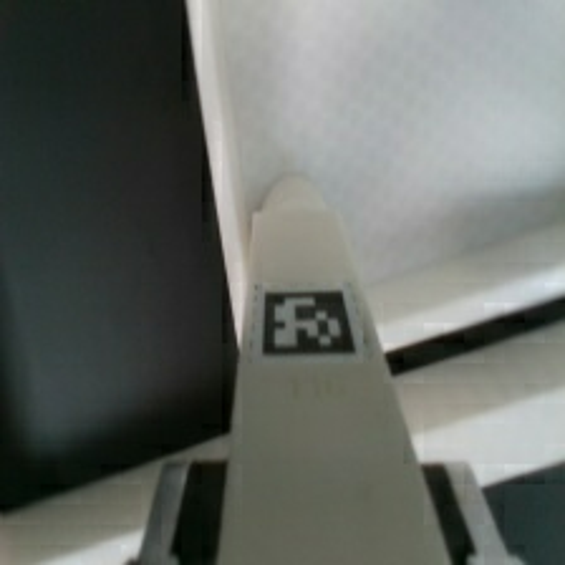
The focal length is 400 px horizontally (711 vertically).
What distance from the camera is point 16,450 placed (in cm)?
19.7

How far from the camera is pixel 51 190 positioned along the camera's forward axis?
0.566 ft

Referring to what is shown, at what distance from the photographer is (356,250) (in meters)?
0.18

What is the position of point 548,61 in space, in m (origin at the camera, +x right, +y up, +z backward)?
(0.107, 0.049, -0.162)

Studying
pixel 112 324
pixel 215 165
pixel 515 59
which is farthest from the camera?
pixel 112 324

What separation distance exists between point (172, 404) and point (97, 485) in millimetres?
44

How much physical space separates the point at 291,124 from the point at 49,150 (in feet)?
0.34

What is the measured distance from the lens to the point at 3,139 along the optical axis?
0.552ft

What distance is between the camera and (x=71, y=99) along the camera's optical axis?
16.5cm

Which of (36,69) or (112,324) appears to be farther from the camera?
(112,324)

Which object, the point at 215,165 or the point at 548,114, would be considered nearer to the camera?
the point at 215,165

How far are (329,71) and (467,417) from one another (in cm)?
9.8

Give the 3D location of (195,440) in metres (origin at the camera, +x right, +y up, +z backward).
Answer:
(-0.045, -0.045, -0.196)

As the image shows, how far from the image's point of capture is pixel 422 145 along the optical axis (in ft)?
0.55

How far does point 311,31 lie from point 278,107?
21mm

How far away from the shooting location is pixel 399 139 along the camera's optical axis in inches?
6.59

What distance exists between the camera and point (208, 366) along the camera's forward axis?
0.19 m

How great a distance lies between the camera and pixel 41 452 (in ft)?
0.65

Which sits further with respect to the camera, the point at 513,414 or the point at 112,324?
the point at 112,324

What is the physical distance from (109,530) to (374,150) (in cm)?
14.7

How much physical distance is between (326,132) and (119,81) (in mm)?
86

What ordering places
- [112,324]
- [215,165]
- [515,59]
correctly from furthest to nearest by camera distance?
[112,324] → [515,59] → [215,165]

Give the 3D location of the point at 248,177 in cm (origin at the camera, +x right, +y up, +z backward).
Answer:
(-1.6, 2.4, -17.0)
